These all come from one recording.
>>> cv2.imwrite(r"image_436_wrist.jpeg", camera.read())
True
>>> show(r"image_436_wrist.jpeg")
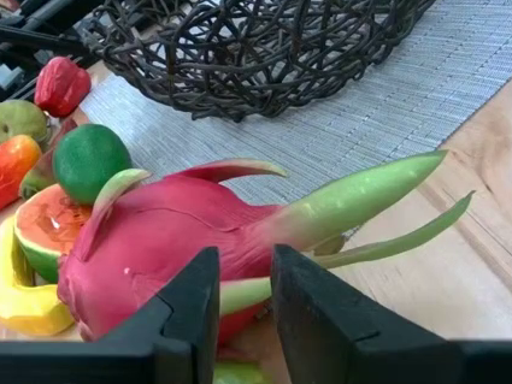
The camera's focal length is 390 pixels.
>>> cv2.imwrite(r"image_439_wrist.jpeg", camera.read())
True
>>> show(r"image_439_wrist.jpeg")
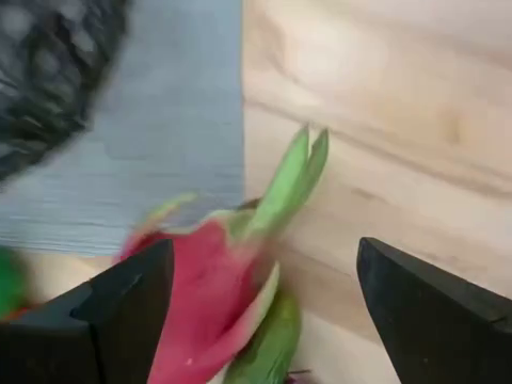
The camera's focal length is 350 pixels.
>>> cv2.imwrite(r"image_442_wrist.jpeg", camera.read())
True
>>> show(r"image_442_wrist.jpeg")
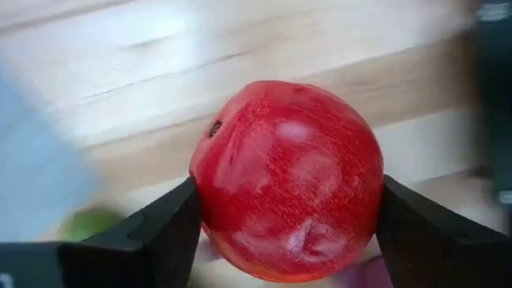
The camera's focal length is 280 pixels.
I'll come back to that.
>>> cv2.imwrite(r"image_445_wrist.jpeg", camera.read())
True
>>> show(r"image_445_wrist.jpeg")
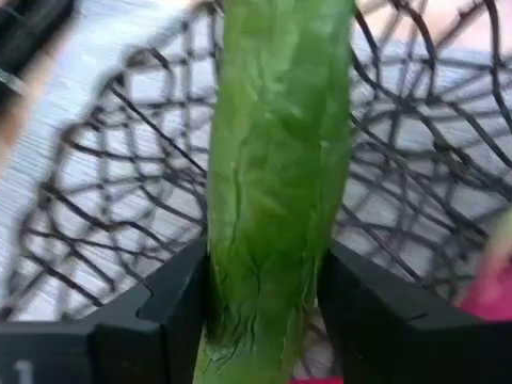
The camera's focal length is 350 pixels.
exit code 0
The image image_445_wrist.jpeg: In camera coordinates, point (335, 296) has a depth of 91 mm.
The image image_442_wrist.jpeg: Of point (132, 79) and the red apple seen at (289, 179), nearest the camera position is the red apple seen at (289, 179).
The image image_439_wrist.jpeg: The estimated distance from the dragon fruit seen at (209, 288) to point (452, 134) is 155 mm.
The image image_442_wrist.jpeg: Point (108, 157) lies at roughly 183 mm from the camera.
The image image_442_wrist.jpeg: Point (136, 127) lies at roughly 178 mm from the camera.
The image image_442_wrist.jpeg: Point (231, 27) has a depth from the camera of 163 mm.
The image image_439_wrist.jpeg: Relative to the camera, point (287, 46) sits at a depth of 208 mm.
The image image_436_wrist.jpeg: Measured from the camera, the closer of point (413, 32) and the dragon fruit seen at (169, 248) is the dragon fruit seen at (169, 248).
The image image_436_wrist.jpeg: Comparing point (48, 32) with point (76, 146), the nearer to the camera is point (76, 146).
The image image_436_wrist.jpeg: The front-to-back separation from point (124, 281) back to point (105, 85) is 389 mm.
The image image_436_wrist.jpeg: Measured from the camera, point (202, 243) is 160 mm away.
